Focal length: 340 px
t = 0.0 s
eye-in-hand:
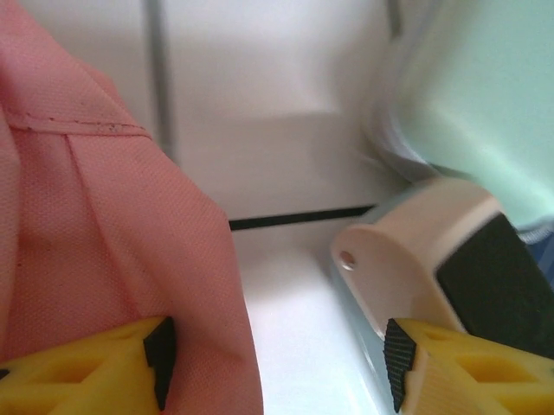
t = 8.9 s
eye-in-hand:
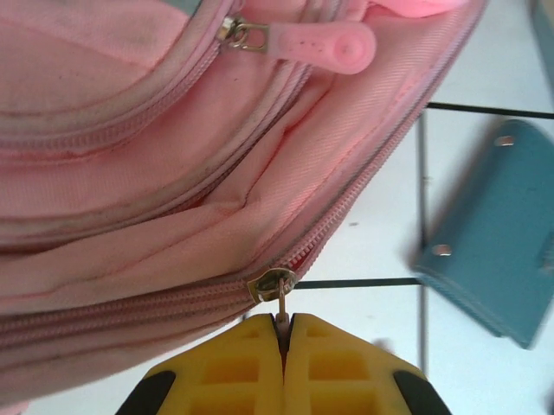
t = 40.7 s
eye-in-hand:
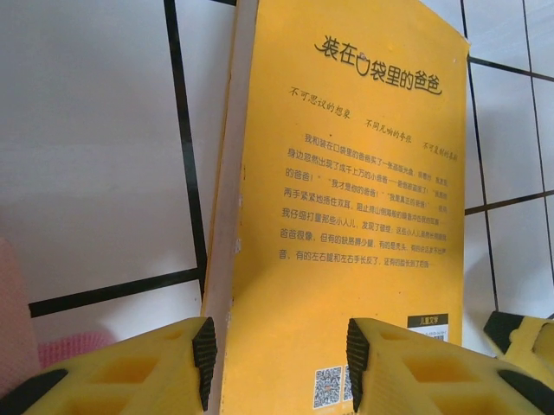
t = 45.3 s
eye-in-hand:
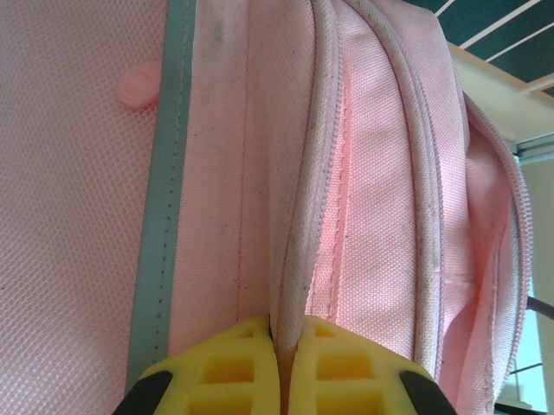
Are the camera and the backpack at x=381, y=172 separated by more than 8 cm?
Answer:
yes
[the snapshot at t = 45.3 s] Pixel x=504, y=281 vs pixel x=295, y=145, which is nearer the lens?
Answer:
The nearer to the camera, of pixel x=504, y=281 and pixel x=295, y=145, is pixel x=295, y=145.
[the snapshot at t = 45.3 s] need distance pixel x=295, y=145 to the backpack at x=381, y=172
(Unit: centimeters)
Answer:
The straight-line distance between pixel x=295, y=145 and the backpack at x=381, y=172 is 3.6 cm.
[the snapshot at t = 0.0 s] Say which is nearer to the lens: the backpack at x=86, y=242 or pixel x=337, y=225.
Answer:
Comparing the backpack at x=86, y=242 with pixel x=337, y=225, the nearer to the camera is the backpack at x=86, y=242.
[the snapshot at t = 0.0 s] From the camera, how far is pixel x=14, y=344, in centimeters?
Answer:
In camera coordinates, pixel x=14, y=344 has a depth of 7.8 cm.
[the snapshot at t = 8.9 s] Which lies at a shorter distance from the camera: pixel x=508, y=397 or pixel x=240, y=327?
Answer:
Weighing pixel x=508, y=397 against pixel x=240, y=327 for camera distance, the nearer is pixel x=240, y=327.
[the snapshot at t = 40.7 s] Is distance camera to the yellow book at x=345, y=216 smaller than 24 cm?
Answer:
yes
